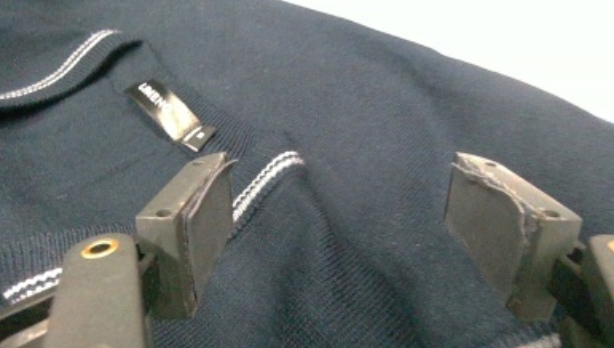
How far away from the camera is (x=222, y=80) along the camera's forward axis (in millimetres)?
207

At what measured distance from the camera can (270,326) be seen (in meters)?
0.112

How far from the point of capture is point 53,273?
108 mm

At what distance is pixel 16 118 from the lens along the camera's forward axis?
0.197 metres

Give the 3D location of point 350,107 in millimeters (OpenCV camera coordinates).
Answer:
(23, -36, 186)

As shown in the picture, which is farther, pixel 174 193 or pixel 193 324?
pixel 193 324

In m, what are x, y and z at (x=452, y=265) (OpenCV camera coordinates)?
(0.051, 0.032, 0.121)

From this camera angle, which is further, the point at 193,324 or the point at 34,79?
the point at 34,79

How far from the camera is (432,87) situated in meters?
0.182

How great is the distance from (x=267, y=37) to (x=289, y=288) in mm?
163

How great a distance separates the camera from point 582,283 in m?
0.062

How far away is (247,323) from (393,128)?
114mm

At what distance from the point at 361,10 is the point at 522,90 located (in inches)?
5.08

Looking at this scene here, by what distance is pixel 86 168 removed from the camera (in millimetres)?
174

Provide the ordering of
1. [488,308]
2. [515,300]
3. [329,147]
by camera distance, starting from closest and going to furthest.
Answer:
[515,300] → [488,308] → [329,147]

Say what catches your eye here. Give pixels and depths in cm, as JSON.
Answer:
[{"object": "small black label", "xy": [166, 110], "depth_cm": 19.0}]

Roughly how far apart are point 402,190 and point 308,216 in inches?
1.74

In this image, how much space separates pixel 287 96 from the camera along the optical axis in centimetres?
19.6
